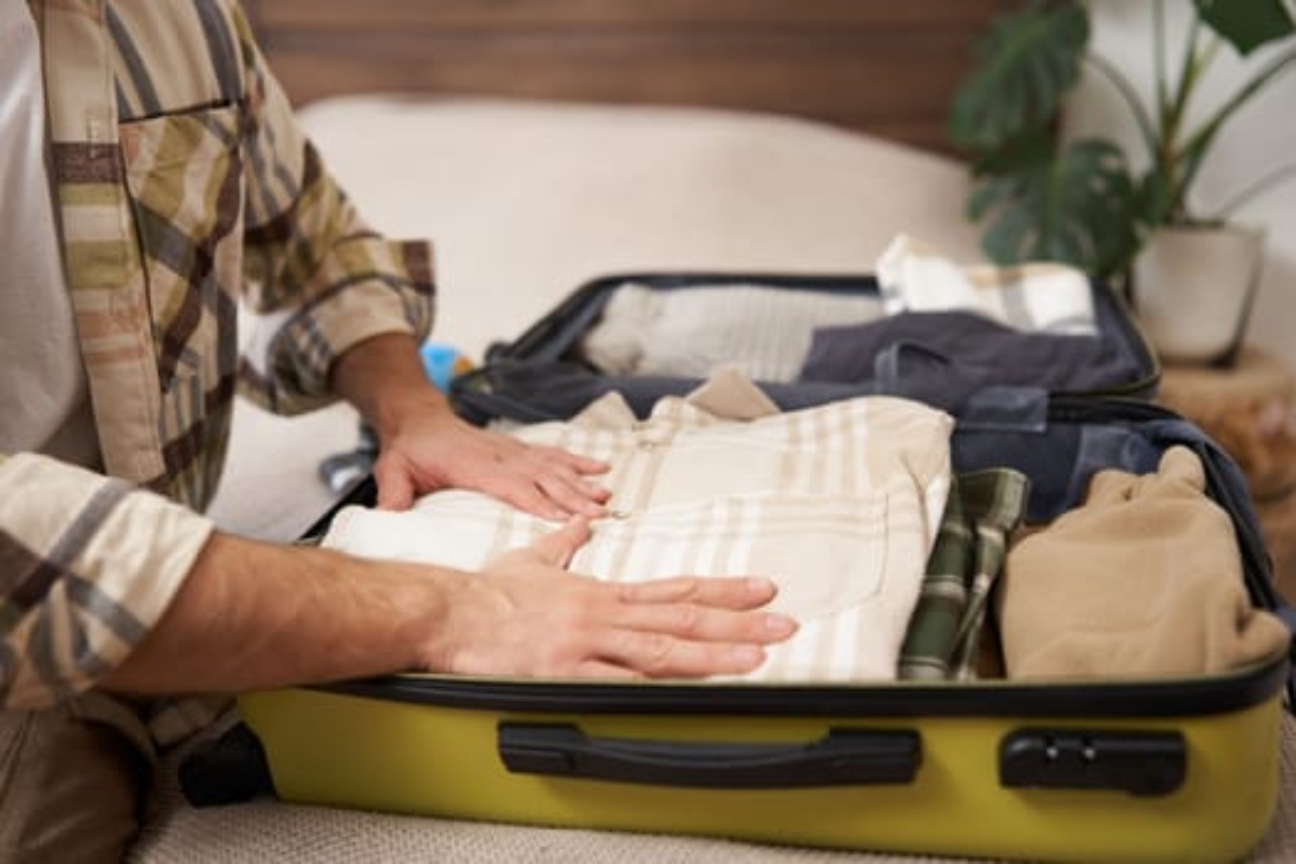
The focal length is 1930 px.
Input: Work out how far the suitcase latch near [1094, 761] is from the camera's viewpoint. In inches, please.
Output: 35.4
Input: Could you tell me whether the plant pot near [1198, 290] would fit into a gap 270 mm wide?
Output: Yes
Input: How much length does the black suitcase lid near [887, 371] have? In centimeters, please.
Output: 46.4
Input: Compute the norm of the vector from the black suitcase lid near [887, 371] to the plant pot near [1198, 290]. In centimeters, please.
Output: 78.2
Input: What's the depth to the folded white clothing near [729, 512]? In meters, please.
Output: 1.050
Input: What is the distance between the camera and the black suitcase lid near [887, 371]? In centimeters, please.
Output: 122.9
